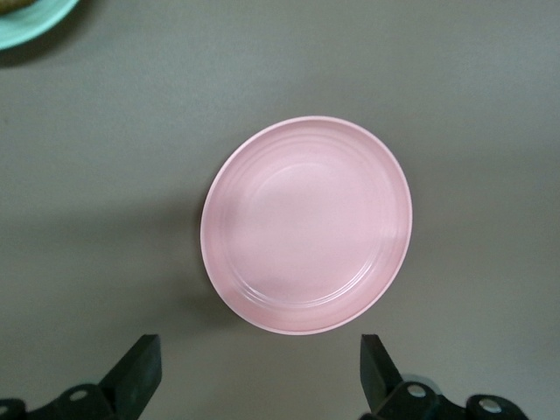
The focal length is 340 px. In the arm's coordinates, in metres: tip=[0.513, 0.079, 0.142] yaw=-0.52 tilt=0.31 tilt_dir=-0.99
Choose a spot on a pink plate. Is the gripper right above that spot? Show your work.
Pink plate: pixel (306, 224)
Going straight down, the gripper lands at: (227, 251)
Error right in the image ≈ 0.076 m
Error up in the image ≈ 0.016 m
Image right, in the arm's axes = (cos(yaw), sin(yaw)) = (cos(-0.52), sin(-0.52)) = (0.868, -0.497)
Image up, in the arm's axes = (-sin(yaw), cos(yaw)) = (0.497, 0.868)
Move = error right × image right + error up × image up = 0.076 × (0.868, -0.497) + 0.016 × (0.497, 0.868) = (0.074, -0.024) m
Goal = tip + move = (0.513, 0.079) + (0.074, -0.024) = (0.587, 0.055) m
Distance to move = √(0.074² + (-0.024)²) = 0.078 m
Lined up (within 0.02 m)? 0.078 ≥ 0.02, so no
